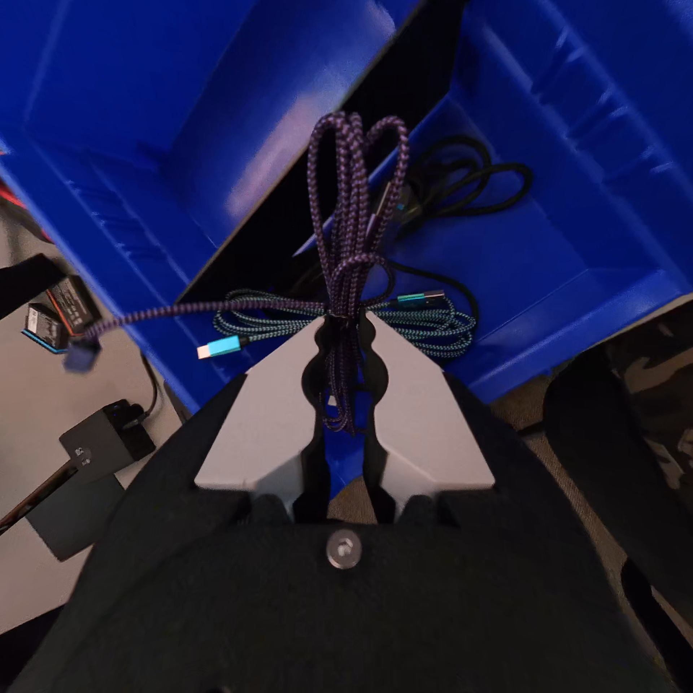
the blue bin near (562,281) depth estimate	17.3 cm.
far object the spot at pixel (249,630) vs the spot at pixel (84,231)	The spot at pixel (84,231).
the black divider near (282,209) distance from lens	14.9 cm.
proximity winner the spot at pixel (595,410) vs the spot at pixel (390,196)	The spot at pixel (390,196).
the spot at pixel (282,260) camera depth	20.6 cm.
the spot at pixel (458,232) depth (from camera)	18.3 cm.
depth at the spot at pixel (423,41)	11.7 cm.
